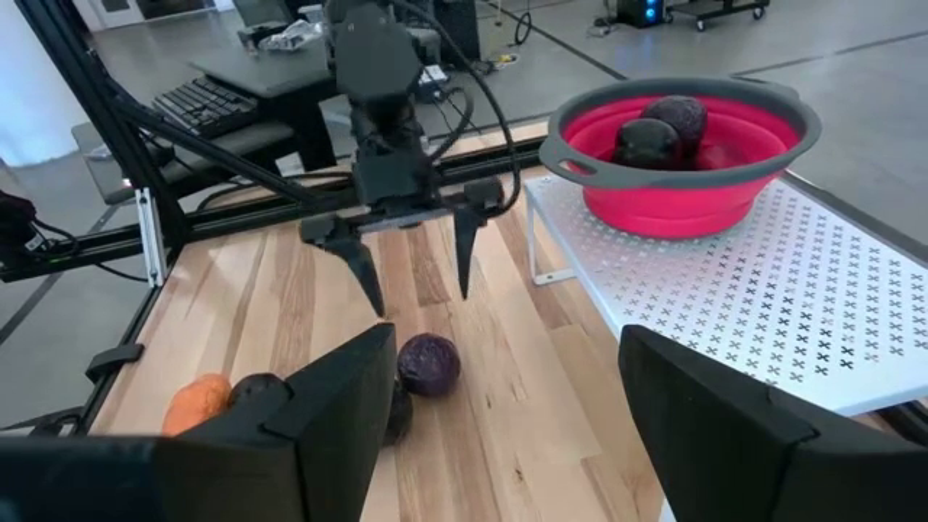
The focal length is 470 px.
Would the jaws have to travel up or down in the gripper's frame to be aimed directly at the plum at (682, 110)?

up

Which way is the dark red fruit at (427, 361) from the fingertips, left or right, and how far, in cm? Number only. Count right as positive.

-4.6

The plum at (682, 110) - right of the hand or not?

Yes

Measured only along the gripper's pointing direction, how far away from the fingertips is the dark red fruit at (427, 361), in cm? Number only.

28.5

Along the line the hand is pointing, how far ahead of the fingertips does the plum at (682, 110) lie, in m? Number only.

0.330

